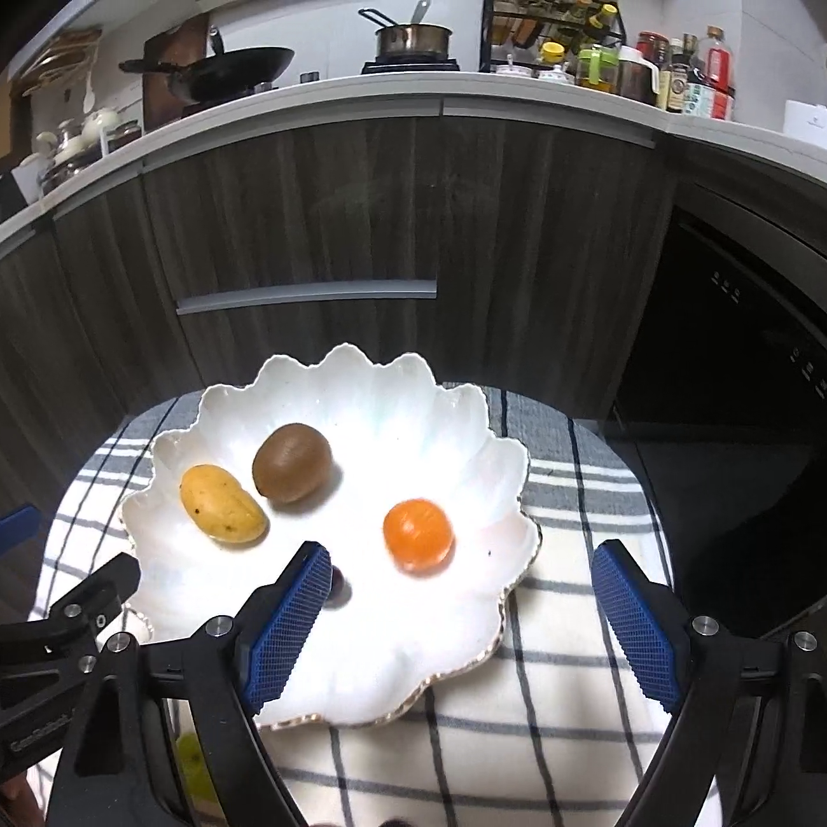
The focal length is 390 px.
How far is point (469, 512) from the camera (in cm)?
26.8
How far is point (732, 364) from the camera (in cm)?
42.8
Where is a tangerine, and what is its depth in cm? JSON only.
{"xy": [418, 535], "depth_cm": 23.6}
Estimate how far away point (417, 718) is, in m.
0.191
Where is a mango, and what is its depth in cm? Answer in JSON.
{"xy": [223, 504], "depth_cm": 23.8}
